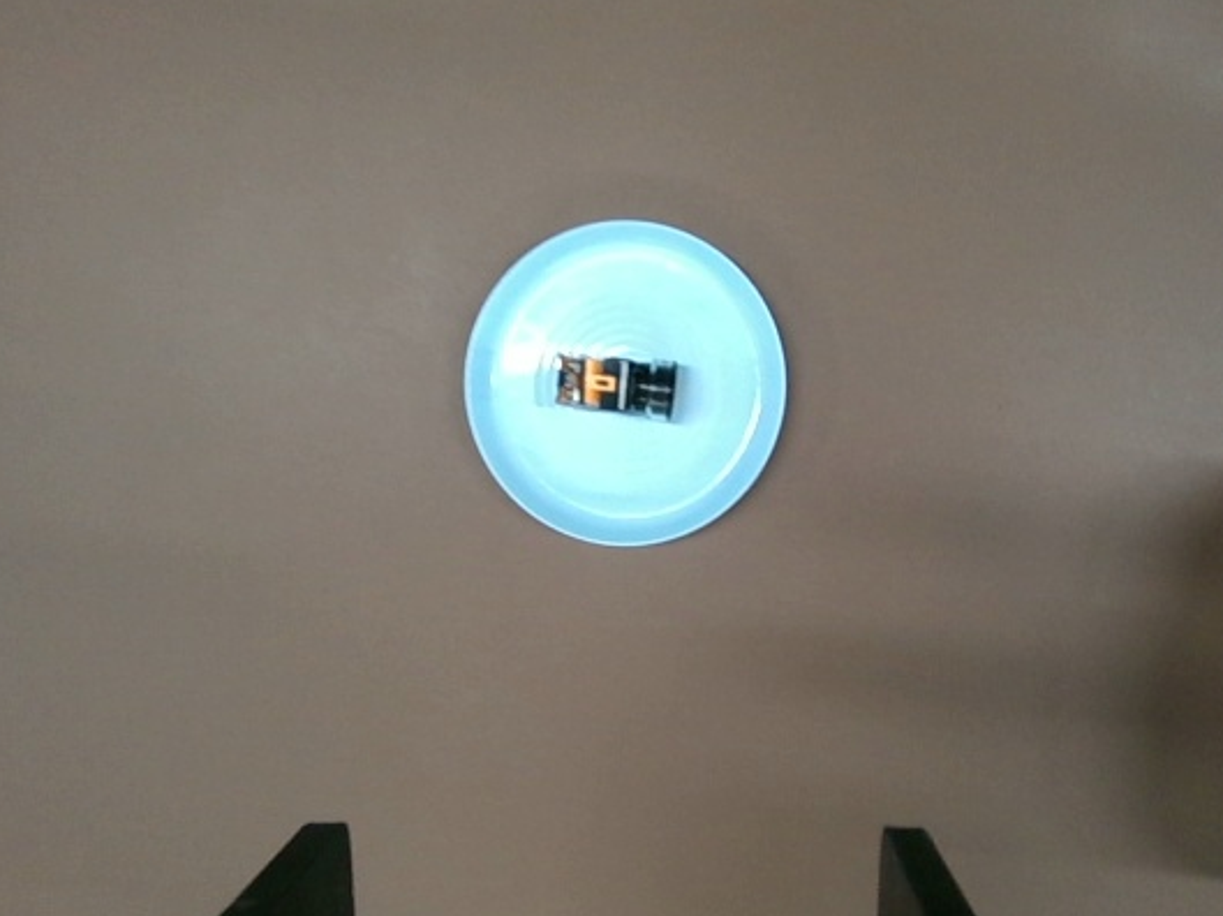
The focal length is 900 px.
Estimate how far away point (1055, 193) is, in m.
0.507
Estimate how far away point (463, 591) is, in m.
0.555
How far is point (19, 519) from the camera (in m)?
0.562
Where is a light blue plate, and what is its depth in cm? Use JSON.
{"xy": [606, 290], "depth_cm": 51.9}
